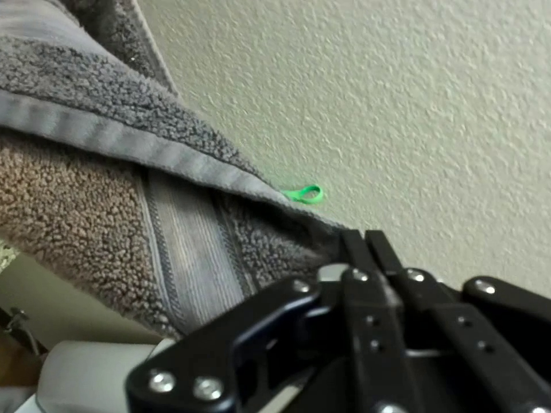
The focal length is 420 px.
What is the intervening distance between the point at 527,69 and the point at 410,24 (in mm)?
116

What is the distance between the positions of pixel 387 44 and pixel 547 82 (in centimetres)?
15.3

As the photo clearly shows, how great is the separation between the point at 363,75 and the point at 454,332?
386mm

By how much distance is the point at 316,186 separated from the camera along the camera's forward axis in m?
0.545

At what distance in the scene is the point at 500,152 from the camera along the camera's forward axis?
1.449 ft

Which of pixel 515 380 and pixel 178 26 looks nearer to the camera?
pixel 515 380

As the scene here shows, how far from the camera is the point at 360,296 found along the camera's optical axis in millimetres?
112

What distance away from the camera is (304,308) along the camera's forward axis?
11.4 centimetres

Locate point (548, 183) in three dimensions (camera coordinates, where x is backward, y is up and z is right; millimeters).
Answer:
(-445, 24, 295)

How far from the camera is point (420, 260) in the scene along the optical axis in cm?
56.7

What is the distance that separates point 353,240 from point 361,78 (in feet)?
1.070

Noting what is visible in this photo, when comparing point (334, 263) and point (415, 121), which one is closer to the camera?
point (334, 263)

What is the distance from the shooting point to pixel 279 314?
0.352ft

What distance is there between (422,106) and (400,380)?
40.4 centimetres

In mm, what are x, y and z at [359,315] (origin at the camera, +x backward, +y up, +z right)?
(-99, -26, 20)

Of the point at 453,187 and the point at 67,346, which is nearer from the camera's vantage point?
the point at 453,187

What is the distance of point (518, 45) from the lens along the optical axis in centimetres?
37.7

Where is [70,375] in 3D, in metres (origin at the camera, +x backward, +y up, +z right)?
(-1.071, -0.424, -0.513)

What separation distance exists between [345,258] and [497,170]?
381mm

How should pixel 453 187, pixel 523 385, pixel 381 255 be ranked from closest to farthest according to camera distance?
1. pixel 523 385
2. pixel 381 255
3. pixel 453 187

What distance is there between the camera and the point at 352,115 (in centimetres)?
46.8

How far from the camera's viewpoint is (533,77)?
15.24 inches

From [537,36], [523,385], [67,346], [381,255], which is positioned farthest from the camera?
[67,346]
